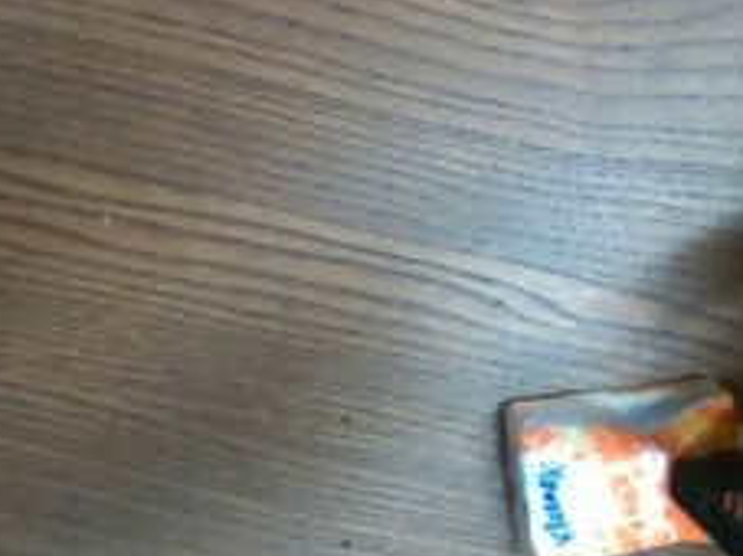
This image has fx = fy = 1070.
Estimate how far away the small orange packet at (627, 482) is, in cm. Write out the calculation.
Physical size ≈ 5.6 cm
Endpoints: (616, 390), (636, 552)
Size in the image = √((636 - 616)² + (552 - 390)²) = 163 px
Depth = focal length · physical size / size in the image = 1070 · 5.6 / 163 = 36.8 cm
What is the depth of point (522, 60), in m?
0.351
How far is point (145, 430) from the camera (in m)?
0.348
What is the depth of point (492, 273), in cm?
35.8
